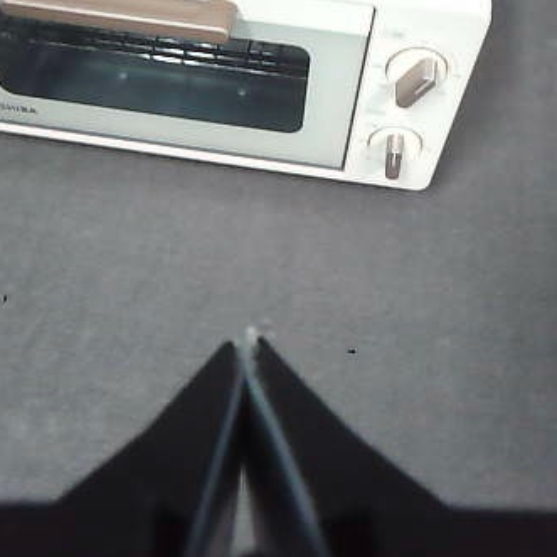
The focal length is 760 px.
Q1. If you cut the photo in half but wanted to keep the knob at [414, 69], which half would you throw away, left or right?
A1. left

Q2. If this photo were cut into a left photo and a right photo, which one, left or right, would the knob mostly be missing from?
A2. left

